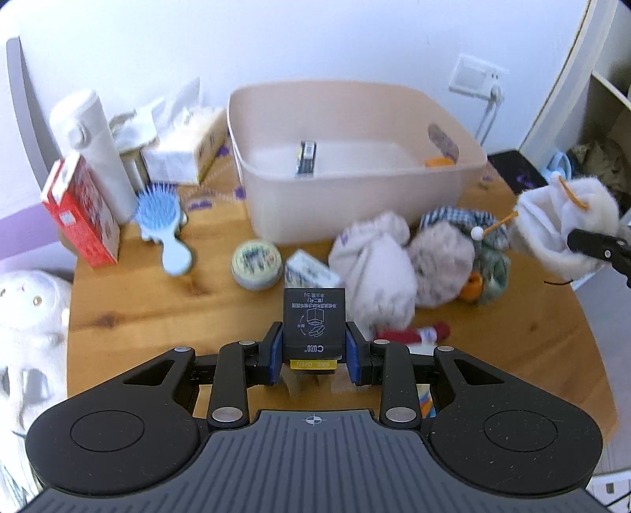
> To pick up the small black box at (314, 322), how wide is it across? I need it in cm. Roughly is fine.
Something like 3 cm.
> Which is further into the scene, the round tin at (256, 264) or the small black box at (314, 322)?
The farther one is the round tin.
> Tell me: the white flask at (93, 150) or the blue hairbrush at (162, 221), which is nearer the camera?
The white flask is closer.
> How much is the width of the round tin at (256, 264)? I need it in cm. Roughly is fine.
I'd put it at 5 cm.
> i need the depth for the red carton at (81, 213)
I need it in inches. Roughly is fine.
Looks like 9 in.
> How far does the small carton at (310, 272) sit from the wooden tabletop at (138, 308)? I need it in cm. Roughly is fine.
approx 20 cm
